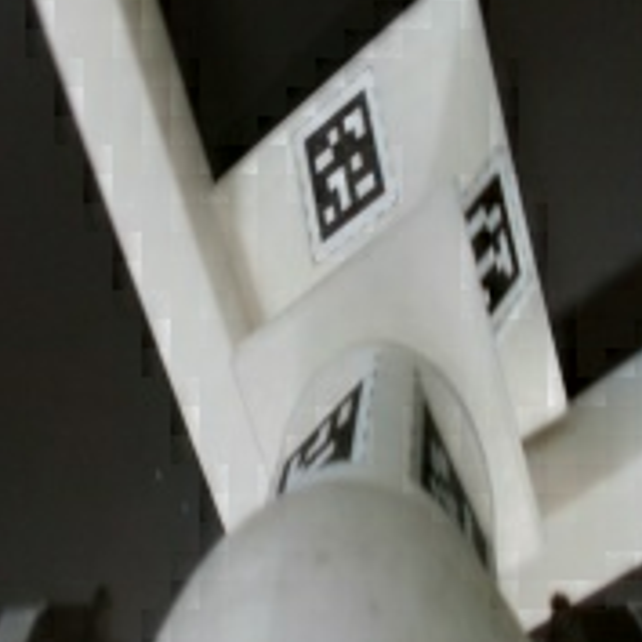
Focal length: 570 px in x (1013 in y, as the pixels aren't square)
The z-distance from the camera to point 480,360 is 5.0 inches.
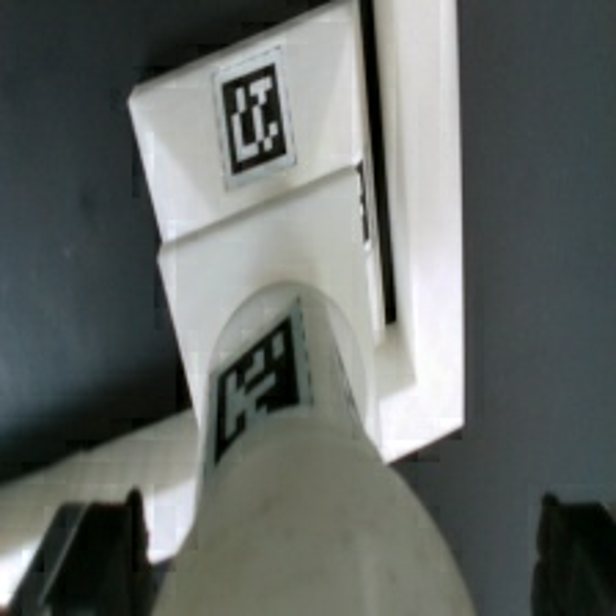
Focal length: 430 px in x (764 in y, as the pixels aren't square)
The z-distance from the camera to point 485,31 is 6.9 inches.
